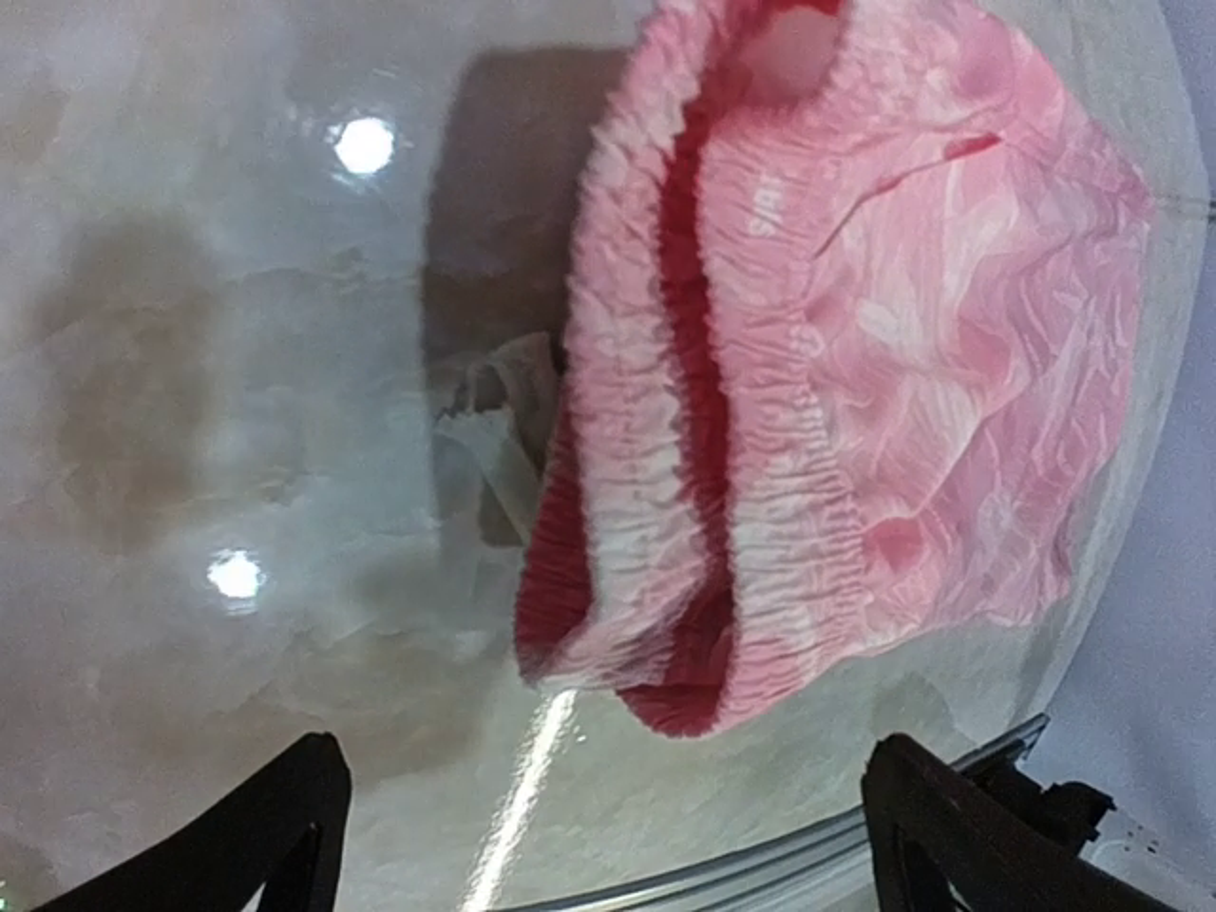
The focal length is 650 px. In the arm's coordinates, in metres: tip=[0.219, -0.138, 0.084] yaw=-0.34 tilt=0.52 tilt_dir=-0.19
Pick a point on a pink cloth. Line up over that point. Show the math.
Pink cloth: pixel (855, 285)
Going straight down, the gripper lands at: (446, 557)
Offset right in the picture ≈ 0.117 m
Offset up in the picture ≈ 0.064 m
Picture right, in the arm's axes = (cos(yaw), sin(yaw)) = (cos(-0.34), sin(-0.34)) = (0.943, -0.333)
Picture up, in the arm's axes = (-sin(yaw), cos(yaw)) = (0.333, 0.943)
Move = offset right × picture right + offset up × picture up = 0.117 × (0.943, -0.333) + 0.064 × (0.333, 0.943) = (0.132, 0.021) m
Goal = tip + move = (0.219, -0.138) + (0.132, 0.021) = (0.351, -0.117) m
Length of the move = √(0.132² + 0.021²) = 0.134 m
Lined up before the move (within 0.02 m)? 0.134 ≥ 0.02, so no
